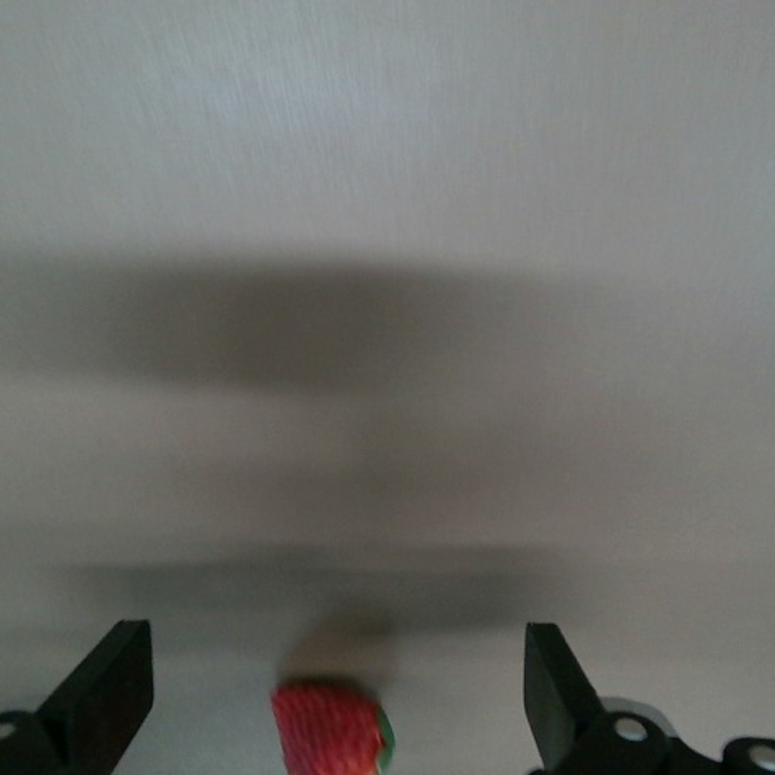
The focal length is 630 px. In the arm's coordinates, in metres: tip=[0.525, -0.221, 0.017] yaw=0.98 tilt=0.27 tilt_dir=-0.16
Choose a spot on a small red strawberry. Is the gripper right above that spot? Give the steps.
Small red strawberry: at (336, 736)
Where the gripper would land: (335, 589)
Error right in the picture ≈ -0.002 m
Error up in the picture ≈ -0.036 m
Picture right, in the arm's axes = (cos(yaw), sin(yaw)) = (cos(0.98), sin(0.98)) = (0.557, 0.830)
Picture up, in the arm's axes = (-sin(yaw), cos(yaw)) = (-0.830, 0.557)
Move = error right * picture right + error up * picture up = -0.002 * (0.557, 0.830) + (-0.036) * (-0.830, 0.557) = (0.029, -0.022) m
Goal = tip + move = (0.525, -0.221) + (0.029, -0.022) = (0.554, -0.243) m
Distance to move = sqrt(0.029^2 + (-0.022)^2) = 0.036 m
Lined up (within 0.02 m)? 0.036 >= 0.02, so no
